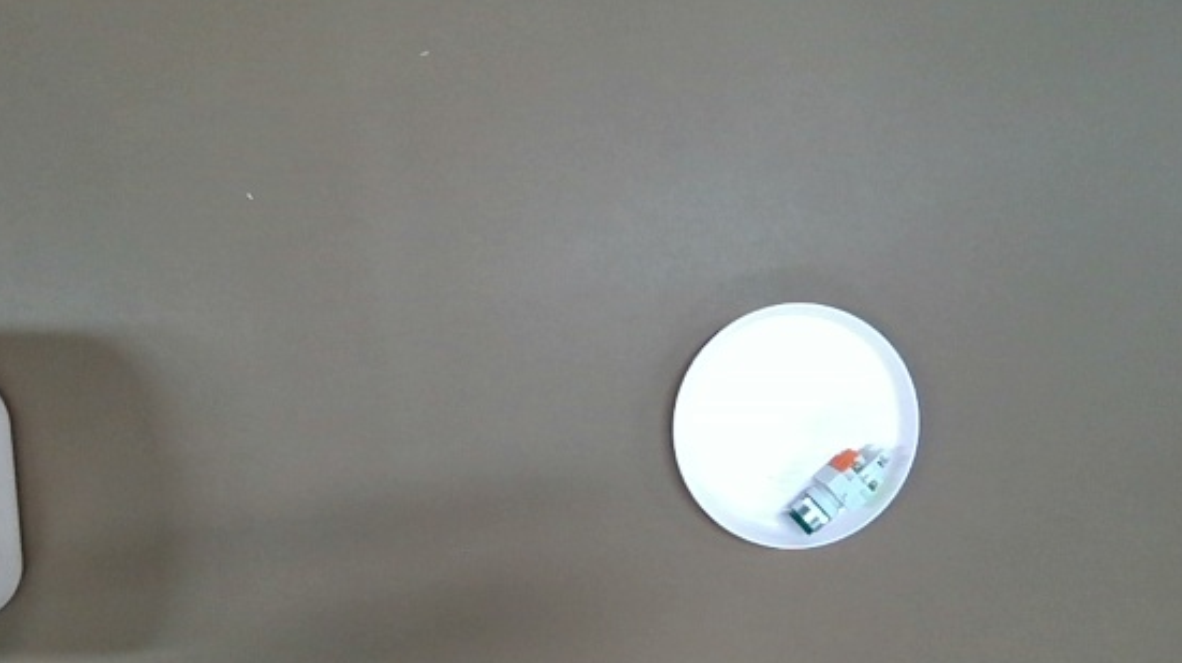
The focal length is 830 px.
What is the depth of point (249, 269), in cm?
62.4
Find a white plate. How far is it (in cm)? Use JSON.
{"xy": [794, 385], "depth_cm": 62.6}
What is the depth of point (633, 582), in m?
0.65
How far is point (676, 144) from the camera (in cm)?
61.3
